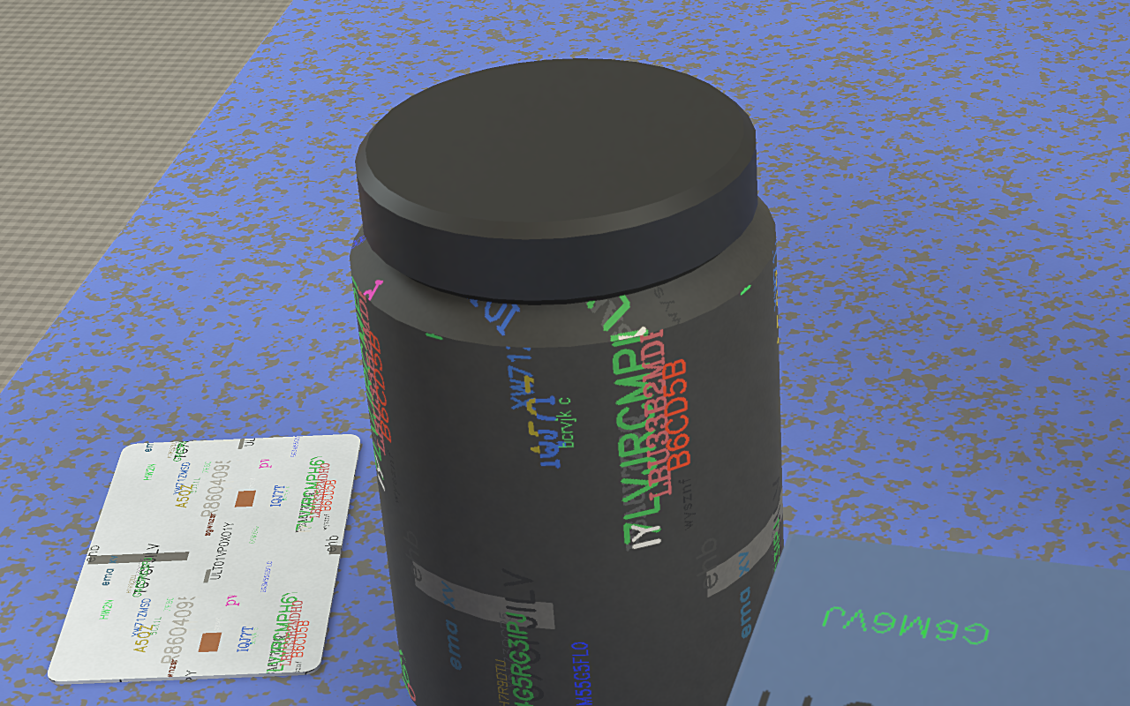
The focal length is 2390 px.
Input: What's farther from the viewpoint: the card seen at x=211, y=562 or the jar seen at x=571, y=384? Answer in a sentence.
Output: Of the card seen at x=211, y=562 and the jar seen at x=571, y=384, the camera is farther from the card.
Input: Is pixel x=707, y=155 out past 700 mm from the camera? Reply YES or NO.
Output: NO
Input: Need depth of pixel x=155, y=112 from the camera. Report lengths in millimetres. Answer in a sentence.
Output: The depth of pixel x=155, y=112 is 2591 mm.
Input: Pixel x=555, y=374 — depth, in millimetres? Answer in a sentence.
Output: The distance from the camera to pixel x=555, y=374 is 384 mm.
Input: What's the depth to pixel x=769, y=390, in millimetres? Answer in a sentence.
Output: Measured from the camera, pixel x=769, y=390 is 413 mm away.
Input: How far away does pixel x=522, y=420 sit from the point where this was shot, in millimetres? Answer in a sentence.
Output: The depth of pixel x=522, y=420 is 390 mm.
